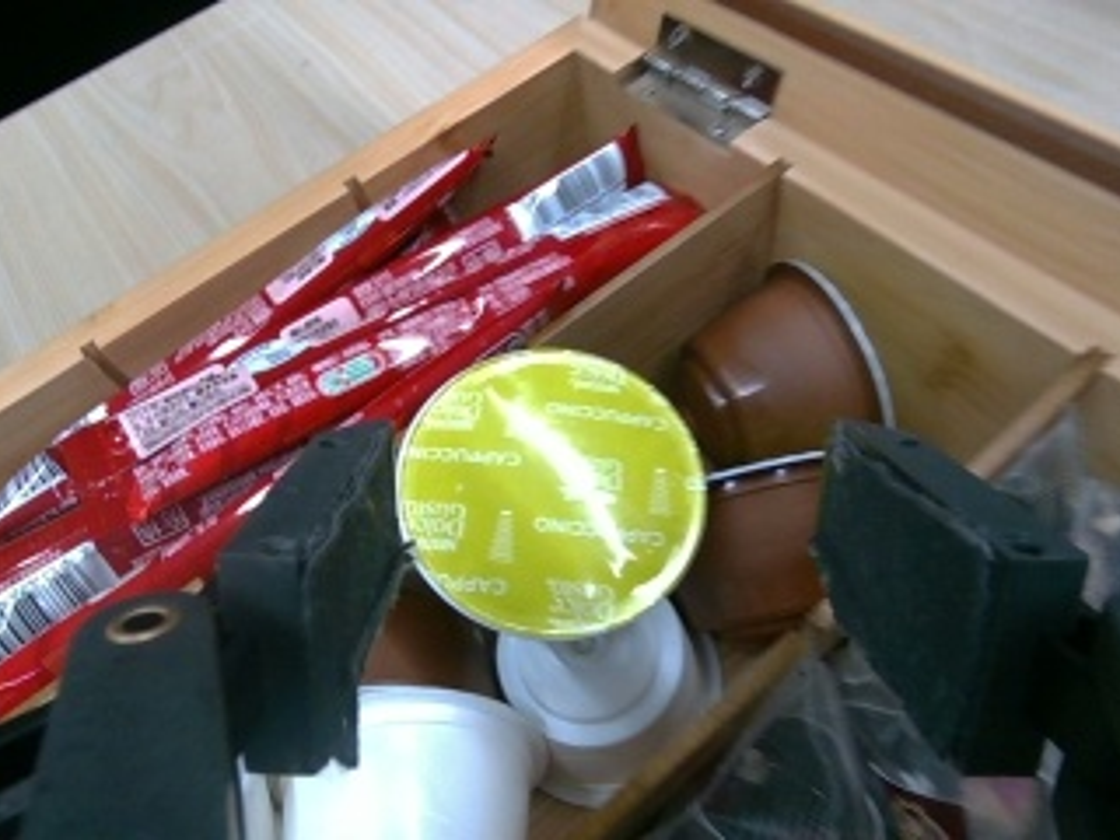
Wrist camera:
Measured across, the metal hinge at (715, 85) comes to two centimetres.
